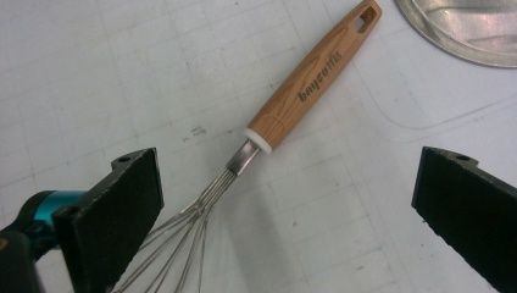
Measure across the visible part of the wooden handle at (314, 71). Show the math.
True size: about 2.1 cm
Endpoints: (302, 61), (329, 84)
Size in pixels = sqrt((329 - 302)^2 + (84 - 61)^2) = 35 px
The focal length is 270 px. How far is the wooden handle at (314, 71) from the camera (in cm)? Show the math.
Distance from the camera = focal length * true size / size in pixels = 270 * 2.1 / 35 = 16.2 cm
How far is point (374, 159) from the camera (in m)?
0.160
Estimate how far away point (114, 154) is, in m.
0.169
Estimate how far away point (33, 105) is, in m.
0.178
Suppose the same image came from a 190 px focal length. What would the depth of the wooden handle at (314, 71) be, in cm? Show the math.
Distance from the camera = focal length * true size / size in pixels = 190 * 2.1 / 35 = 11.4 cm
